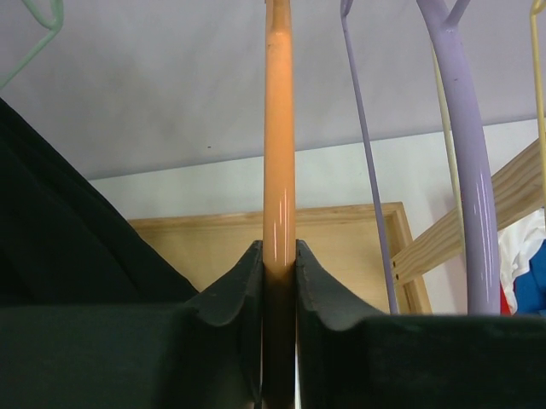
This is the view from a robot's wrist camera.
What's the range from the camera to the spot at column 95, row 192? About 36 cm
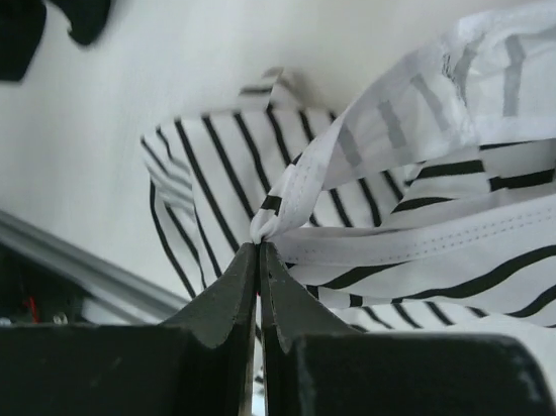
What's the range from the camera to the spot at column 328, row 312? About 9 cm
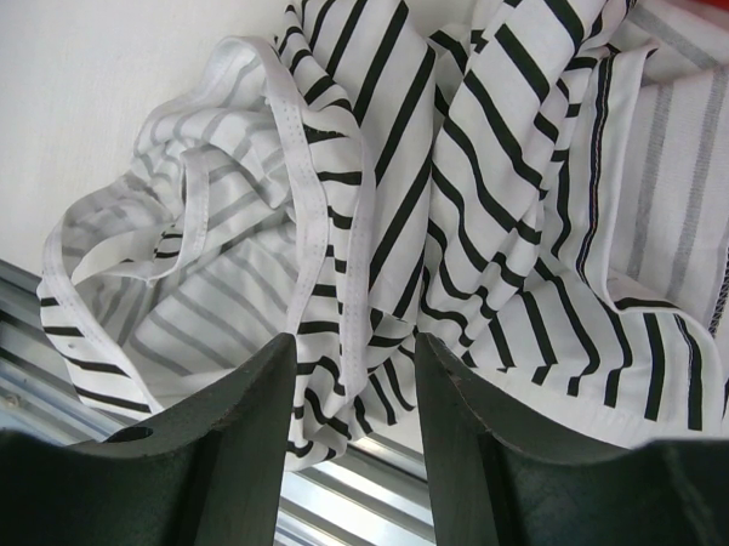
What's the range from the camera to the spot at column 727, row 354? About 22 cm
